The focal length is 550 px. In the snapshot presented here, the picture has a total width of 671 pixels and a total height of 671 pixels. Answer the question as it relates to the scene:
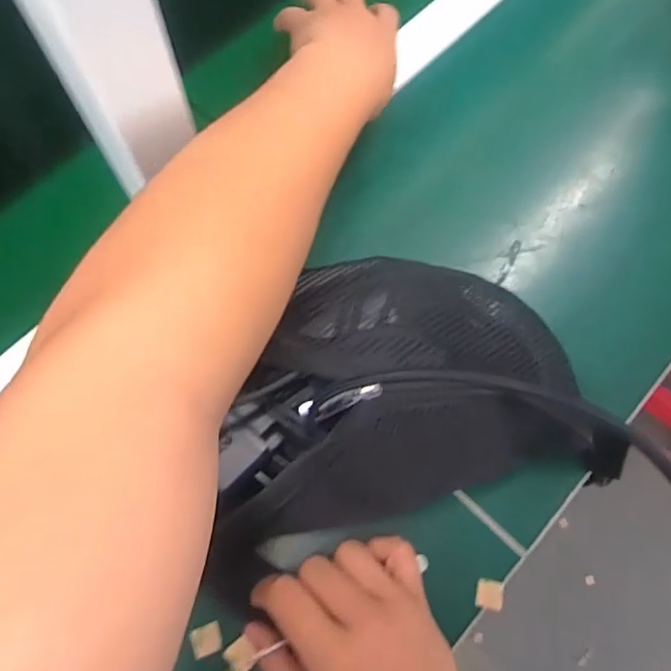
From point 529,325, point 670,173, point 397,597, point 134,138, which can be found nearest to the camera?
point 134,138

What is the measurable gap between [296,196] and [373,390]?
10.6 centimetres

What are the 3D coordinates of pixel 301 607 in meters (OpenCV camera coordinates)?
(-0.018, 0.141, 0.288)

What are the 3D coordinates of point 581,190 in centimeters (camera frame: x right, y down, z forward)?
(23.3, -13.7, 52.5)

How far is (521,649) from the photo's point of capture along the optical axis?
101.4 cm

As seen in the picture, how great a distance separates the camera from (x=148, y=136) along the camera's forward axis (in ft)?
0.926

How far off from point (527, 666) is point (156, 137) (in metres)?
1.101

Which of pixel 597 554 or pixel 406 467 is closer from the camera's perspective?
pixel 406 467

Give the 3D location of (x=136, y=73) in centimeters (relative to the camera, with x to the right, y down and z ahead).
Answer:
(-9.0, -11.9, 25.2)

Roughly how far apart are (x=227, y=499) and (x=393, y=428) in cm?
9.4

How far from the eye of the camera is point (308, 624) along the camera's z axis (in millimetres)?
282

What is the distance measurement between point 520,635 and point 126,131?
3.561 ft

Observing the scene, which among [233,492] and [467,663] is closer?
[233,492]

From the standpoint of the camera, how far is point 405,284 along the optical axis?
13.47 inches

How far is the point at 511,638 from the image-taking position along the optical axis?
40.02 inches

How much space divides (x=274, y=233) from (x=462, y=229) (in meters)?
0.366

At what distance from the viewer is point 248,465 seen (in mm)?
286

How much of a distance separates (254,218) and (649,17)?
1.580ft

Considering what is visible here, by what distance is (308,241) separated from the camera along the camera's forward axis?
0.288 meters

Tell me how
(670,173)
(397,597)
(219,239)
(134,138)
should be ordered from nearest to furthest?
(219,239) → (134,138) → (397,597) → (670,173)

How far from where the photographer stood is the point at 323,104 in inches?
11.90

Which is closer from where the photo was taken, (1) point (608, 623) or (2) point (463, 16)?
(2) point (463, 16)

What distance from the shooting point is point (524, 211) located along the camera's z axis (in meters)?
0.552
